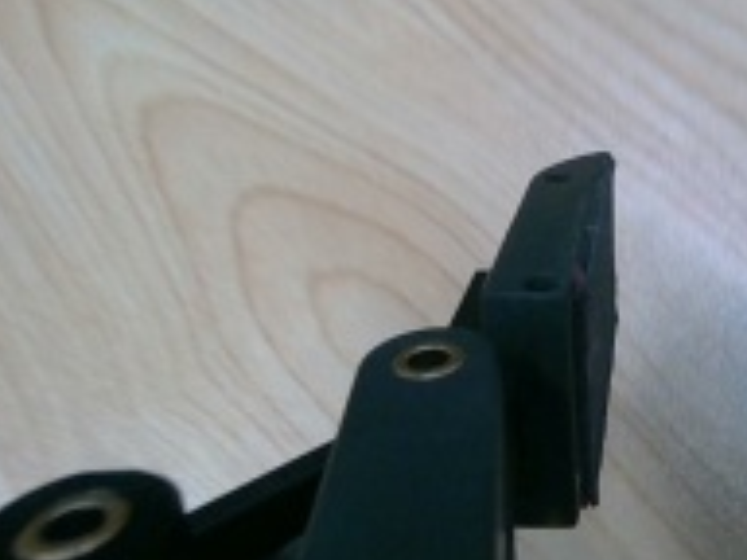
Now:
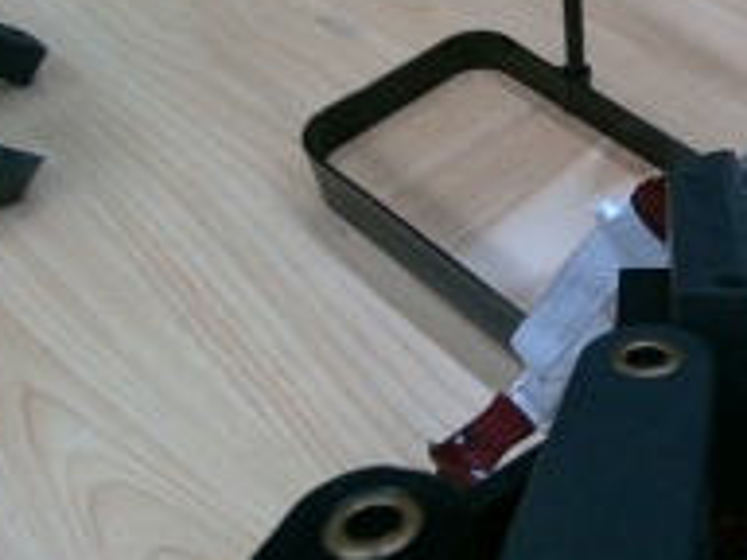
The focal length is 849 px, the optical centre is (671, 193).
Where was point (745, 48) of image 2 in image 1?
out of view
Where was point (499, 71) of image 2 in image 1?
out of view
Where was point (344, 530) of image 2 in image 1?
on the gripper
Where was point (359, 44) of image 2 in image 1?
out of view
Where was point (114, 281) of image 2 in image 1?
out of view
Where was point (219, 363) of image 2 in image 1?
out of view
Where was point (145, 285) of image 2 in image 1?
out of view
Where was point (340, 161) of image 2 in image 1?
out of view
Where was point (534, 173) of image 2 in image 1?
out of view
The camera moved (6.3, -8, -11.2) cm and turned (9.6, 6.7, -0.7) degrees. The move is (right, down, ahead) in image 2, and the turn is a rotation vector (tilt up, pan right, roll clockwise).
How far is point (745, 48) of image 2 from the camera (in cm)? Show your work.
In image 1: out of view, so can't triangulate
Depth ≈ 41.5 cm
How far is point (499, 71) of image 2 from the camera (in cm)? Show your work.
In image 1: out of view, so can't triangulate
Depth ≈ 37.3 cm
